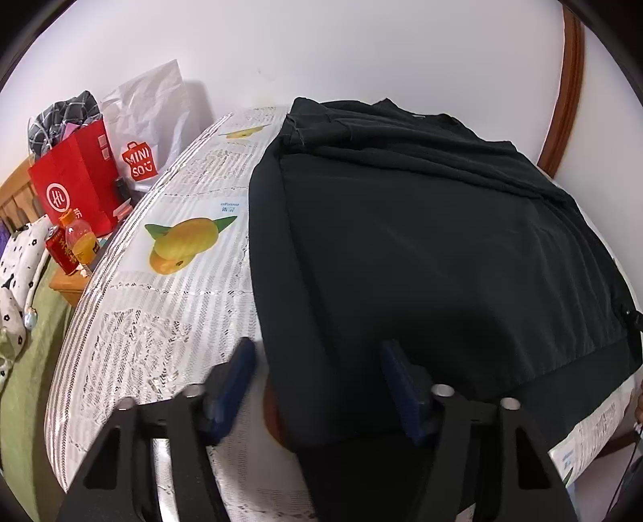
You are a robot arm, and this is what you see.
how far is it the point at 136,364 to the point at 204,147
[millimetres] No need to be exact. -> roughly 311 mm
What's the straight distance from the point at 500,359 over to the point at 422,220 (millimetres)? No need to be exact. -> roughly 125 mm
I'd like to know the distance between the point at 376,408 and the point at 136,370. [millimetres] No need to be exact. -> roughly 129 mm
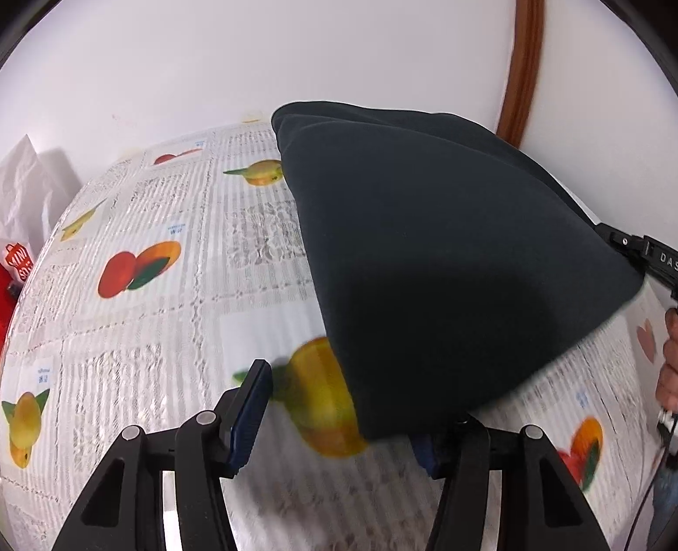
how far is it the point at 133,190 to the point at 178,390
[millimetres] No need to be exact. -> roughly 280 mm
What's the straight distance from the point at 342,395 over to the point at 183,343 (millimetres)? No need to be exact. -> roughly 92 mm
I'd like to know the distance between the point at 167,102 and the point at 104,248. [millimetres] No need to be exact. -> roughly 310 mm
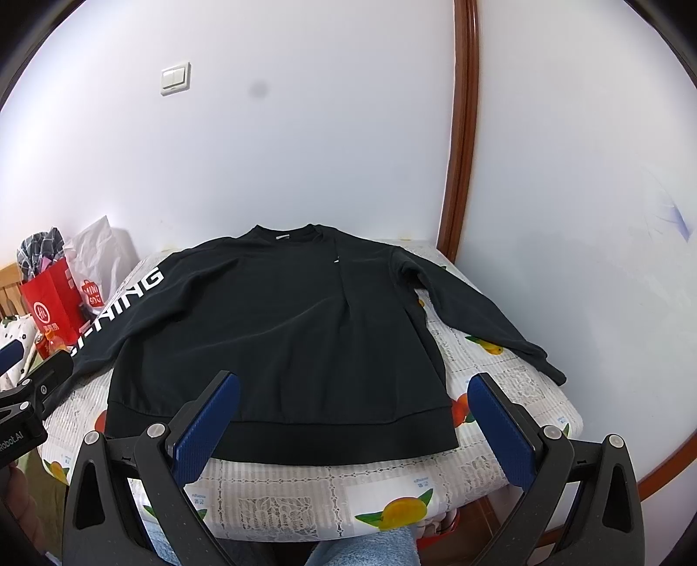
how far is it the point at 166,117 to the point at 451,181
[millimetres] No need to be exact. -> roughly 886 mm
What's the straight distance from the point at 345,185 over to the point at 189,488 (millimetres)? No need to be exact. -> roughly 808 mm
I'd like to know the distance between the point at 268,431 and the point at 410,113. [millimetres] No need to be exact. -> roughly 845 mm
